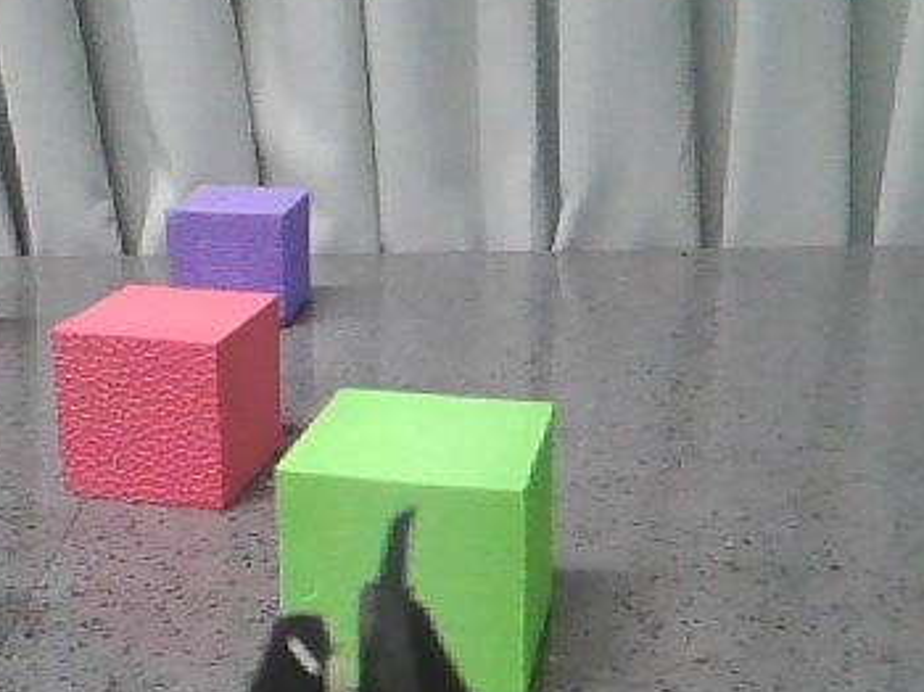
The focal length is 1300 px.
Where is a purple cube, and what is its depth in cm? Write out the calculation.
Position in the image: (236, 236)
Endpoints: (170, 254), (307, 254)
Size in the image = 307 - 170 = 137 px
Actual size: about 6.8 cm
Distance = focal length * actual size / size in the image = 1300 * 6.8 / 137 = 64.5 cm
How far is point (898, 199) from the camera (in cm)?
75.7
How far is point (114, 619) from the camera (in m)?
0.369
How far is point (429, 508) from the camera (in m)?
0.309
